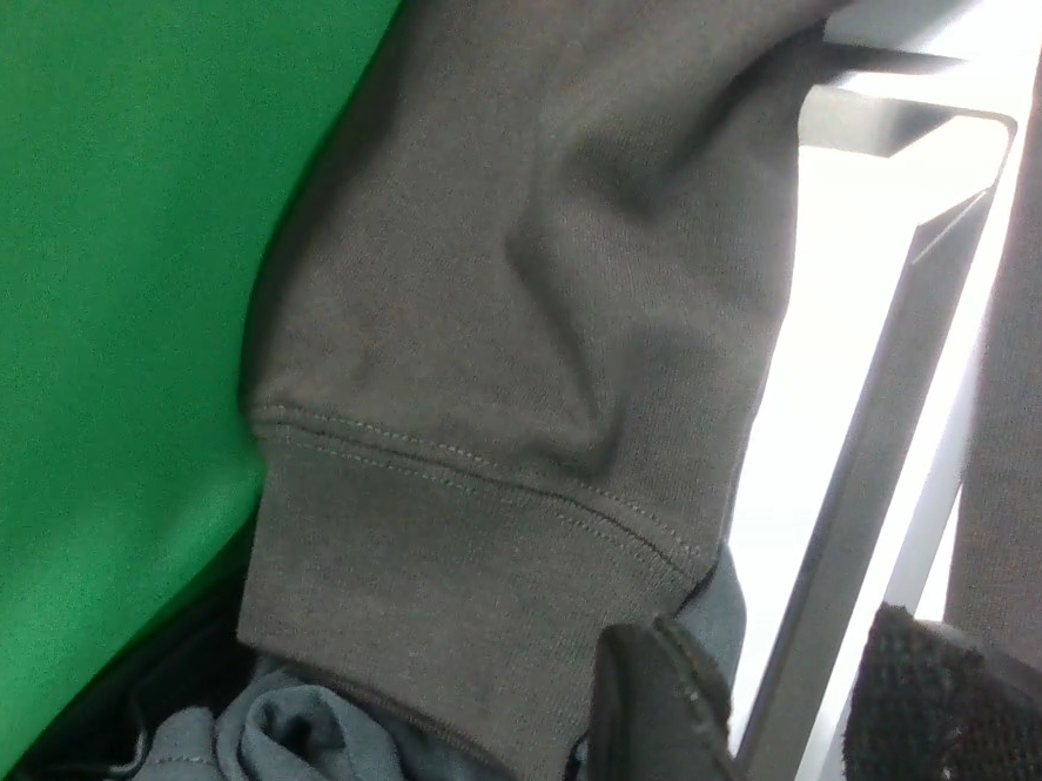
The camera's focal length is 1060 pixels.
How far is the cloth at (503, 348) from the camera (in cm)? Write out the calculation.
True size ≈ 10.5 cm
Edges: (259, 284), (752, 415)
Size in the image = √((752 − 259)² + (415 − 284)²) = 510 px
Distance = focal length × true size / size in the image = 1060 × 10.5 / 510 = 21.8 cm
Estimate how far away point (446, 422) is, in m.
0.220
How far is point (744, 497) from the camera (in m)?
0.213
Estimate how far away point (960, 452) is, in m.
0.196
